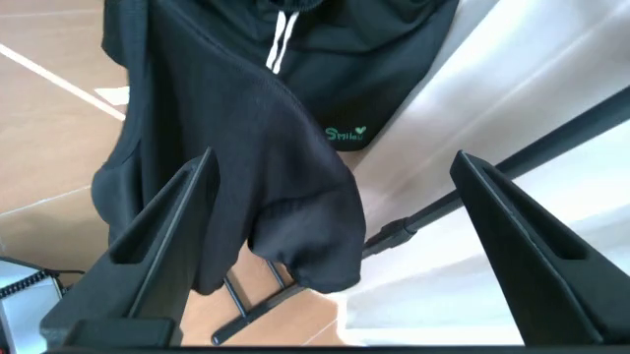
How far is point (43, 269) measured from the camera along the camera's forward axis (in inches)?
28.83

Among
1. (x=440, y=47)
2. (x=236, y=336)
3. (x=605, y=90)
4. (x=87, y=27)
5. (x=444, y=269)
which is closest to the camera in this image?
(x=605, y=90)

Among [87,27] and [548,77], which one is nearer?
[548,77]

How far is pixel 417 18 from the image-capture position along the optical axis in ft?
1.56

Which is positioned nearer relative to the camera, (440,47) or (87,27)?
(440,47)

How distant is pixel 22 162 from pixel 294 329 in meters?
1.04

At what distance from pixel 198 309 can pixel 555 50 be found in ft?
3.46

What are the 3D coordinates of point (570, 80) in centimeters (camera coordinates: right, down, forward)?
(32.0, -12.0, 39.2)

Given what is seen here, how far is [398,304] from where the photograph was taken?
0.98m

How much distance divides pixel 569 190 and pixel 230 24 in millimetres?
565

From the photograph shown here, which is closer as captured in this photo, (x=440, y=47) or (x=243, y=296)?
(x=440, y=47)

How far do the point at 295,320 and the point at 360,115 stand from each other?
2.456 ft

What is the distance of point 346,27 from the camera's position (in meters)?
0.52

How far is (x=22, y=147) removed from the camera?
1.03m

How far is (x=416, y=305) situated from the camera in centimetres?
90.8

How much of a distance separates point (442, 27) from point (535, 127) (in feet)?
0.65

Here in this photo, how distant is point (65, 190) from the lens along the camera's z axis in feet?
3.34

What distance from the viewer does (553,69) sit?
0.40m

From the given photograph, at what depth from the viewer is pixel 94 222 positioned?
1.01 meters

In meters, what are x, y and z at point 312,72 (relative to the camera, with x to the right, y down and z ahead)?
(-0.002, -0.199, 0.607)

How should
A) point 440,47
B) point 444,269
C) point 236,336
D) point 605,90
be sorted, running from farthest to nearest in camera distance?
point 236,336 > point 444,269 > point 440,47 > point 605,90

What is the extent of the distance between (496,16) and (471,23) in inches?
1.43

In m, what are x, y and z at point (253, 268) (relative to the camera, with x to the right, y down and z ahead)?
(-0.207, 0.319, 1.091)
